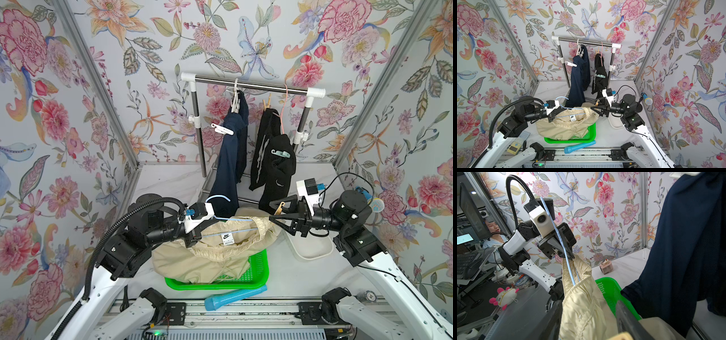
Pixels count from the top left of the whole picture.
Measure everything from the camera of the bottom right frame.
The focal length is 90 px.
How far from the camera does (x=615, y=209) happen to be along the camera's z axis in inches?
29.08

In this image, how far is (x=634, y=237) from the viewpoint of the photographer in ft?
2.81

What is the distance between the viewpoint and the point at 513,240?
14.41 inches

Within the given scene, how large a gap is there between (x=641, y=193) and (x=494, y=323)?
1299 millimetres

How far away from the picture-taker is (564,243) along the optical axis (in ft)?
0.77

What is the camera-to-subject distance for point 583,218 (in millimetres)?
725

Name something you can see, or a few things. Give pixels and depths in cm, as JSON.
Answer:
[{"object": "basket", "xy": [611, 293], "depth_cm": 50.5}, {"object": "navy shorts", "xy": [690, 245], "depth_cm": 20.6}, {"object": "bunched waistband", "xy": [579, 265], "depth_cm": 25.3}]

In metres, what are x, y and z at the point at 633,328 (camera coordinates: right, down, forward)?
(0.029, 0.047, 0.061)

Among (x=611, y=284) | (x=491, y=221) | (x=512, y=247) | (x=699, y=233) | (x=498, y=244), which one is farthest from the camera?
(x=498, y=244)

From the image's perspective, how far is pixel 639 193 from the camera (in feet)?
2.36

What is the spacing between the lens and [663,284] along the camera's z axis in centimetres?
25.4

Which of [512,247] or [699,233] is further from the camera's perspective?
[512,247]

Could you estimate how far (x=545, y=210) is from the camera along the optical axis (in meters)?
0.20

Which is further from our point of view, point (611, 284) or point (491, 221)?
point (491, 221)

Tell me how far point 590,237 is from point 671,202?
620 mm

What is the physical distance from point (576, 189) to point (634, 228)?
0.56 meters

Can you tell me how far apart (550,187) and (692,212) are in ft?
2.29

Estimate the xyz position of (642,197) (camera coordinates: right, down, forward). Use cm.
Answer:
(41.8, -39.5, 72.1)
